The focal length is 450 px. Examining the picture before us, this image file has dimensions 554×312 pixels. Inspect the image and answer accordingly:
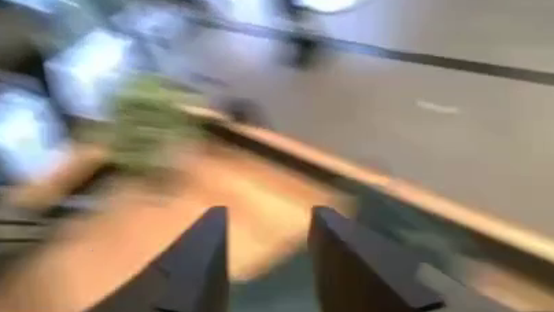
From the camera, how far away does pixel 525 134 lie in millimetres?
1630

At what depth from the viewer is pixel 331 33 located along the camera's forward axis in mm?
2548

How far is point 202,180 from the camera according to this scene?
621 millimetres

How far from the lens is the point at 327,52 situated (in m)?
2.423

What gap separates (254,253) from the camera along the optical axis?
1.649 ft

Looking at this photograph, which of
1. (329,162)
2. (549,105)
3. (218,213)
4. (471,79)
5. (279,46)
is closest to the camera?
(218,213)

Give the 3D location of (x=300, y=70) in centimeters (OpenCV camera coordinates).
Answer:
(12.1, -45.2, 238.3)

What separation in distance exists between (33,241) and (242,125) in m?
0.346

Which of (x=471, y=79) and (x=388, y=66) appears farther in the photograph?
(x=388, y=66)

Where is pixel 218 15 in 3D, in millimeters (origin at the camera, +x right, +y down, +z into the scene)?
(-434, -1032, 3244)

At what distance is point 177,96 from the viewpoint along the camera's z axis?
61.4 centimetres

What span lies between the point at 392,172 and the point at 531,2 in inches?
47.36

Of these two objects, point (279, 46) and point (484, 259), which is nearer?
point (484, 259)

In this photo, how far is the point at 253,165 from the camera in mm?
610

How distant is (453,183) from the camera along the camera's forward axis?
156.7cm

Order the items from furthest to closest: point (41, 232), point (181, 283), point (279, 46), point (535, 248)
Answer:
point (279, 46), point (41, 232), point (535, 248), point (181, 283)

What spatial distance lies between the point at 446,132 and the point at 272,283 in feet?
4.851

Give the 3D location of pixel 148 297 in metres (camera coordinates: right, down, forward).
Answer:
(-0.018, 0.020, 0.061)

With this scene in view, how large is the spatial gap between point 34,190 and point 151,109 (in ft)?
0.968

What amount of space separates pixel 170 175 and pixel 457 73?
165.6cm

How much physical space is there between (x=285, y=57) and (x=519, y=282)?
2233mm

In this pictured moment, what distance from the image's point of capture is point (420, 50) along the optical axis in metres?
2.180

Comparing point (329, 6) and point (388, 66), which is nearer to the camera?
point (388, 66)
